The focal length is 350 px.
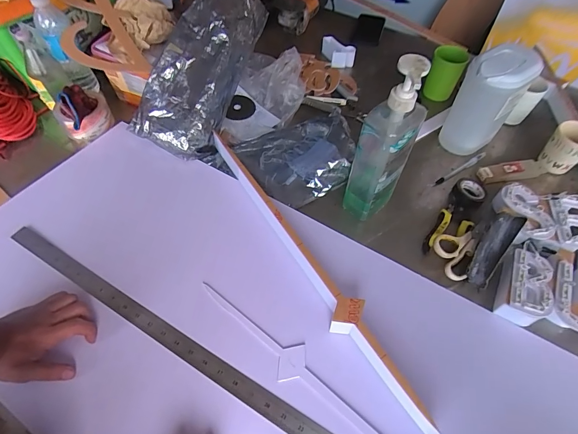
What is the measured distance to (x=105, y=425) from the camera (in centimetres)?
45.2

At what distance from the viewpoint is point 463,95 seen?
2.173 feet

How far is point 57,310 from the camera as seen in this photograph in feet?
1.603

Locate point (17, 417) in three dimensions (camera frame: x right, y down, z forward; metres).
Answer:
(-0.345, 0.255, 0.448)

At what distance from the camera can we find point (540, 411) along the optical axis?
0.494 m

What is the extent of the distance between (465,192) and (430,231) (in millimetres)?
122

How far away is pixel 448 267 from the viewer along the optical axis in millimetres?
561

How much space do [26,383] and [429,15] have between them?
2596 mm

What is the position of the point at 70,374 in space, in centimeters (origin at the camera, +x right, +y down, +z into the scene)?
(-29.2, 21.0, 47.0)

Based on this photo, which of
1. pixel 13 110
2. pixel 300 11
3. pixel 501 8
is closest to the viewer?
pixel 13 110

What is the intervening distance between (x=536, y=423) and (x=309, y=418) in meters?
0.320

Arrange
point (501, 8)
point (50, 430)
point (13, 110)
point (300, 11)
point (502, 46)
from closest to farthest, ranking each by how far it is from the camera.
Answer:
point (50, 430)
point (502, 46)
point (13, 110)
point (300, 11)
point (501, 8)

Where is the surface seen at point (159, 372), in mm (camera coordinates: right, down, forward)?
(-177, 213, 482)

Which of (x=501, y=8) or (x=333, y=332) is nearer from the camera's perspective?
(x=333, y=332)

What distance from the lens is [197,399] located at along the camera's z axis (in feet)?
1.515

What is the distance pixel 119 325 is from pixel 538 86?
904mm

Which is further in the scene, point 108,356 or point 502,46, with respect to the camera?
point 502,46

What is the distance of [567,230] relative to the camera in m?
0.590

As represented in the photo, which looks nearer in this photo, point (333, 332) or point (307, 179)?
point (333, 332)

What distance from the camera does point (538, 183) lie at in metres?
0.725

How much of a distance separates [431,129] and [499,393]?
21.17 inches

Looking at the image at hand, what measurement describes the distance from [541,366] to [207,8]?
861 millimetres

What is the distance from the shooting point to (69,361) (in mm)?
480
